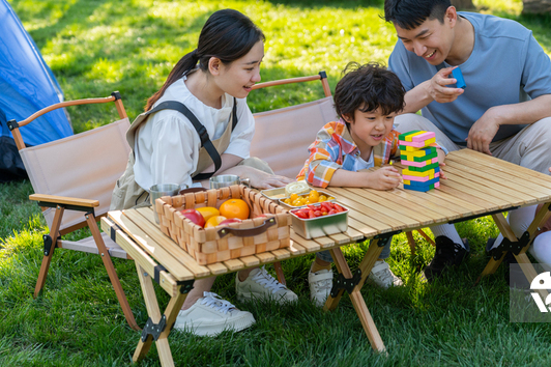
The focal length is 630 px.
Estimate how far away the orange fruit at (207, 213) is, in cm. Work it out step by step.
Edges: (195, 209), (219, 214)
Physical size ≈ 8.6 cm
Apparent size = √((219 − 195)² + (214 − 209)²) = 25 px
Depth = focal length × physical size / apparent size = 630 × 8.6 / 25 = 216.7 cm
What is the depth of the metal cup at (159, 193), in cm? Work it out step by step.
Edges: (179, 185), (154, 221)
Physical size ≈ 16.6 cm
Apparent size = √((179 − 154)² + (221 − 185)²) = 44 px
Depth = focal length × physical size / apparent size = 630 × 16.6 / 44 = 237.7 cm
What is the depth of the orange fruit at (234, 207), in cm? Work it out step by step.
Edges: (219, 209), (249, 209)
Physical size ≈ 11.0 cm
Apparent size = 249 − 219 = 30 px
Depth = focal length × physical size / apparent size = 630 × 11.0 / 30 = 231.0 cm
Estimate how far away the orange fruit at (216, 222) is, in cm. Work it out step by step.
Edges: (204, 227), (225, 217)
Physical size ≈ 8.0 cm
Apparent size = √((225 − 204)² + (227 − 217)²) = 23 px
Depth = focal length × physical size / apparent size = 630 × 8.0 / 23 = 219.1 cm
